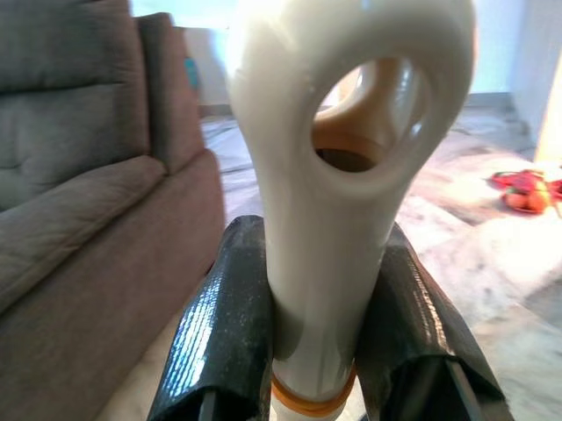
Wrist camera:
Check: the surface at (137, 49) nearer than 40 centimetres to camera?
no
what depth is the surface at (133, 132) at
87.0 centimetres
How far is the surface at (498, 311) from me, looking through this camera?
103.9 centimetres
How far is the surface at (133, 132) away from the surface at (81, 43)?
22.7 centimetres
